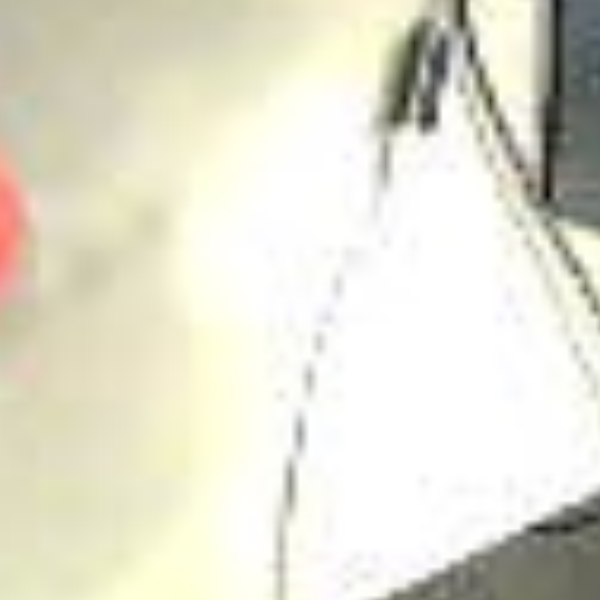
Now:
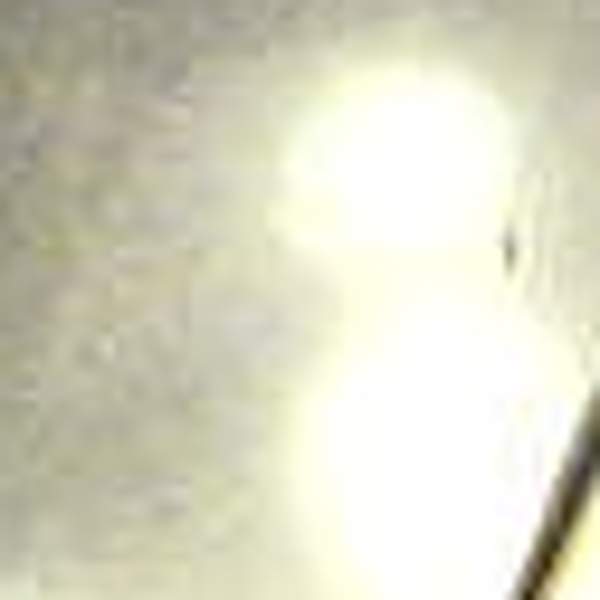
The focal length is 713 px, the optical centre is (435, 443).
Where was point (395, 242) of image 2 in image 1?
[275, 216]
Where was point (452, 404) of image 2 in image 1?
[295, 259]
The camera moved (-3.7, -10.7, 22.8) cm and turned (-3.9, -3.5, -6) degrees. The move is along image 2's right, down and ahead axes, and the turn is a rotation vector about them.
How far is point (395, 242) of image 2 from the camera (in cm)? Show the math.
Same point in image 1: (275, 216)
Lens distortion: too large to triangulate
Estimated depth ≈ 8.6 cm
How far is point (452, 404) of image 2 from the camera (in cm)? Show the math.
Same point in image 1: (295, 259)
Lens distortion: small
Without the rotation = (295, 259) rotated by (3.9, 3.5, 6) degrees = (360, 197)
Disparity in y = 197 - 404 = -207 px
Pixels from centre = 197 - 443 = -246 px
Depth = (focal length * move down - pixels from centre * move ahead) / disparity = (713 * (-10.7) - (-246) * 22.8) / (-207) = (-7629.1 - (-5608.8)) / (-207) = -2020.3 / (-207) = 9.8 cm
